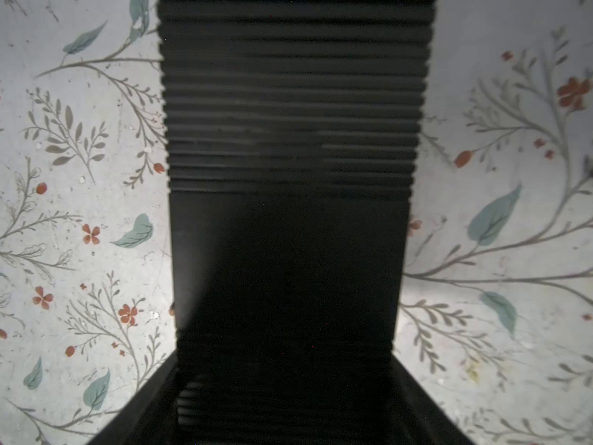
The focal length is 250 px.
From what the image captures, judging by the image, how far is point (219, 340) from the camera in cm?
7.2

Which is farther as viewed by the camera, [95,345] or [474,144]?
[95,345]

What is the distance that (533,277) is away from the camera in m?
0.131

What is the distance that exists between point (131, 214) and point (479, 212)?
7.21 inches

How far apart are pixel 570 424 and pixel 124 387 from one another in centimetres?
25.2

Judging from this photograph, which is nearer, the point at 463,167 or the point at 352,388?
the point at 352,388

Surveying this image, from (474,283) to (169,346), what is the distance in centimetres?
17.2

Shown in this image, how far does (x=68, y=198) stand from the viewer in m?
0.137

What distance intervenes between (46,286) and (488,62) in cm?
26.6

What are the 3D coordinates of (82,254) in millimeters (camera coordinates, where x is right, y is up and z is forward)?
(-128, -18, 142)

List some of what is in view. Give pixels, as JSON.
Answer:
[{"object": "ribbed black switch", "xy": [285, 154]}]

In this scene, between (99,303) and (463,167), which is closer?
(463,167)

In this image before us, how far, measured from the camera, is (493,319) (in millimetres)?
135

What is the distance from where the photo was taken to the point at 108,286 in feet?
0.474

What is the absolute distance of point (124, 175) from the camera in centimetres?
13.4

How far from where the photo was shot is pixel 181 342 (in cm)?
7.2

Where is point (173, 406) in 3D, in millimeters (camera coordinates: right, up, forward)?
(-33, -46, 66)

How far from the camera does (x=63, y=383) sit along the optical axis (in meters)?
0.157
